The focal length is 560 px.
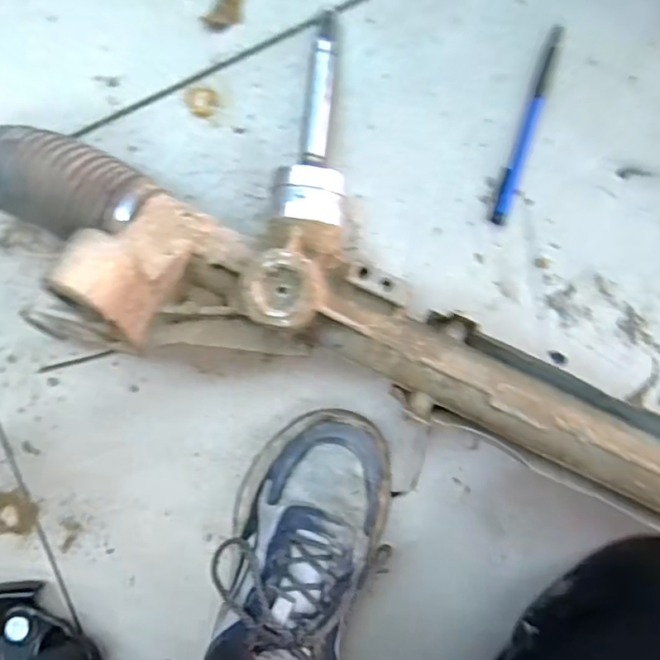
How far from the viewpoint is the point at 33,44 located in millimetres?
447

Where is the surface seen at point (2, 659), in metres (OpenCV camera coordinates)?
(-0.274, 0.276, 0.466)

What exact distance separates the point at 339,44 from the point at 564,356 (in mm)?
281

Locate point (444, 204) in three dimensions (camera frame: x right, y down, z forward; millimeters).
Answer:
(84, -92, 409)

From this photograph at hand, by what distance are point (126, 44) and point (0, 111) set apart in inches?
4.90

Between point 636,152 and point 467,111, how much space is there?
11.8cm

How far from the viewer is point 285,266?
0.326 metres

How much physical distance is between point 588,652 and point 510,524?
10.8cm

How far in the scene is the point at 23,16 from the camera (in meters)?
0.445

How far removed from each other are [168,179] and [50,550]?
0.339 m

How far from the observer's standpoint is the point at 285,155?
1.399 feet

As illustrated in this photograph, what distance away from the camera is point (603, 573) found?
336mm

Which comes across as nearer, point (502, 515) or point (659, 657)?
point (659, 657)

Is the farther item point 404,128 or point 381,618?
point 381,618

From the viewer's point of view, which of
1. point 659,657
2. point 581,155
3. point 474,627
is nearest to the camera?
point 659,657

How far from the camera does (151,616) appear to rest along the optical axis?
48.6cm

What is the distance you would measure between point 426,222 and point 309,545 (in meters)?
0.248

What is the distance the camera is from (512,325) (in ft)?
1.341

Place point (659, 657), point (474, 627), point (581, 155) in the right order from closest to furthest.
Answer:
point (659, 657) → point (581, 155) → point (474, 627)

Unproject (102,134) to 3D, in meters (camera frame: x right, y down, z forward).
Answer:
(-0.182, -0.157, 0.446)

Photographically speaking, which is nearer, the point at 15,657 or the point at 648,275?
the point at 648,275

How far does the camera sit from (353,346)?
35.6 cm

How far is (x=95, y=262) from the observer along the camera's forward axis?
28.7cm
